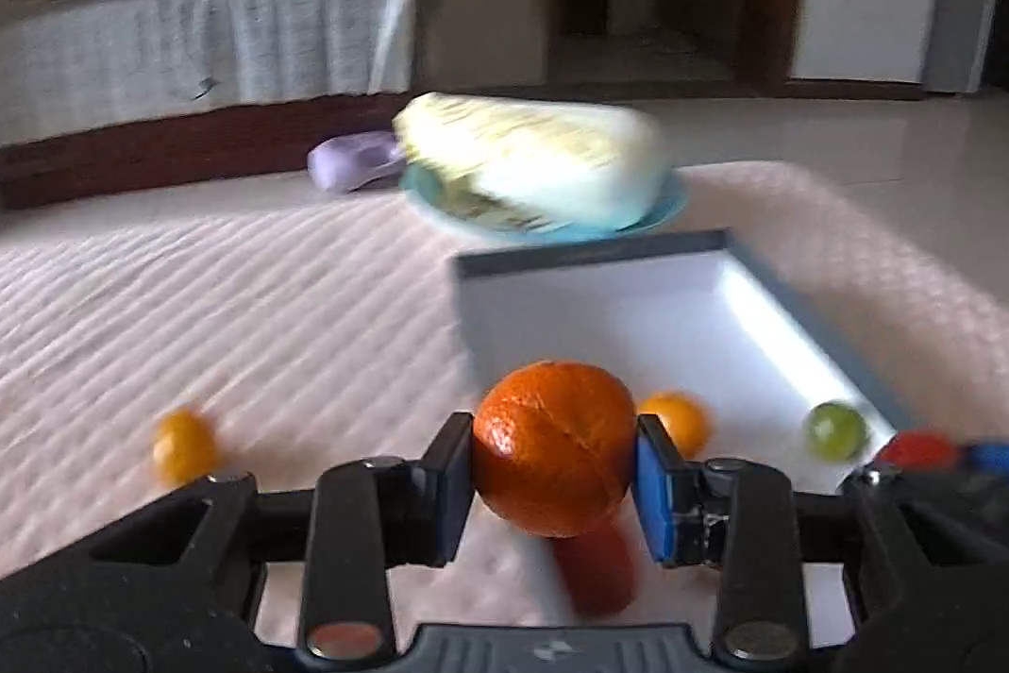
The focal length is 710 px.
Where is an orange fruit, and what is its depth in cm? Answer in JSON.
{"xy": [554, 434], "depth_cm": 13.7}
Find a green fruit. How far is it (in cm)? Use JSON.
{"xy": [837, 430], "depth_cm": 30.0}
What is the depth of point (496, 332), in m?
0.381
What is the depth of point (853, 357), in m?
0.320
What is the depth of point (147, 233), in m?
0.471
